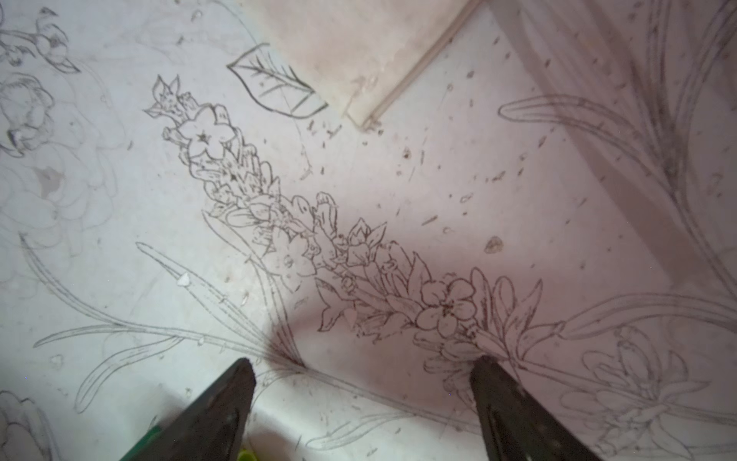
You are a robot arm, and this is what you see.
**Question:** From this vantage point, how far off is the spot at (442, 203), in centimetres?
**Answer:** 9.2 centimetres

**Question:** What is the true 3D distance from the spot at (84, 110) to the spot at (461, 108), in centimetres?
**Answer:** 14.5 centimetres

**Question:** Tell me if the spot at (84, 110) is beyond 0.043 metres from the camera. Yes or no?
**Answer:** Yes

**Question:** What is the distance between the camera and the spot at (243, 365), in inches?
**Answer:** 3.6 inches

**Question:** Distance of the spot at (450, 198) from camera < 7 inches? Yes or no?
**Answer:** Yes

